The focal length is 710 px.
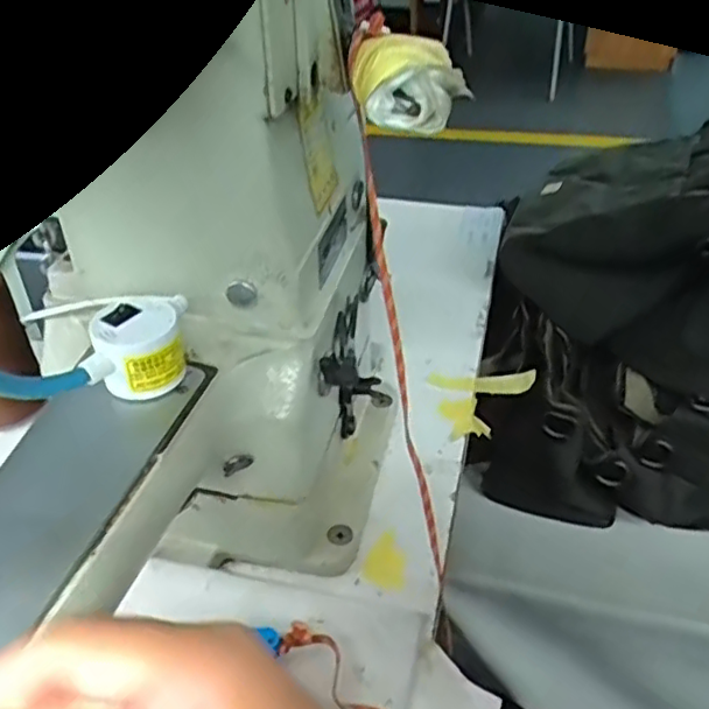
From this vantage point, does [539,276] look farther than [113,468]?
Yes

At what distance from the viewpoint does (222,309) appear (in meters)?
0.34

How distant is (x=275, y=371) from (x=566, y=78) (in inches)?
95.32

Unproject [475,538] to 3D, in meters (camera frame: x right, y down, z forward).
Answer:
(0.117, 0.178, 0.694)

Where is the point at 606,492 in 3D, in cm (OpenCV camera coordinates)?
(22.5, 12.3, 63.7)

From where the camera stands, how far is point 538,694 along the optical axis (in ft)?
2.33

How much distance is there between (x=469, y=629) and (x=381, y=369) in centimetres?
28.8

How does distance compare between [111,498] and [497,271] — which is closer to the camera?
[111,498]

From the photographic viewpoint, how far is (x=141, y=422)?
0.990ft

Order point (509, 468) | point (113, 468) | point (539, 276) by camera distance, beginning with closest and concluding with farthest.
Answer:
point (113, 468), point (539, 276), point (509, 468)

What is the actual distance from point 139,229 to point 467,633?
51.4 centimetres

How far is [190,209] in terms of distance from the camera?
1.059 ft

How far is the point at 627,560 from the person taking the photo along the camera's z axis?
2.231 ft

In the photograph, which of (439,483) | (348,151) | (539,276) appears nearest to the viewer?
(348,151)

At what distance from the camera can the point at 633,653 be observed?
659mm

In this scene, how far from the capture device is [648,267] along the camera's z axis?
529 mm

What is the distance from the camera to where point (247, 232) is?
0.32 meters

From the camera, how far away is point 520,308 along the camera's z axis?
614 millimetres

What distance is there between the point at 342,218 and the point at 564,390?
0.30m

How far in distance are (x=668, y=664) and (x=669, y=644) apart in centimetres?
3.4

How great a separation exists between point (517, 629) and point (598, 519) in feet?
0.42

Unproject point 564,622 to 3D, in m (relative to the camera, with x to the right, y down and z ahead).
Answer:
(0.193, 0.245, 0.654)

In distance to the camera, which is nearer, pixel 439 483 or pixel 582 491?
pixel 439 483
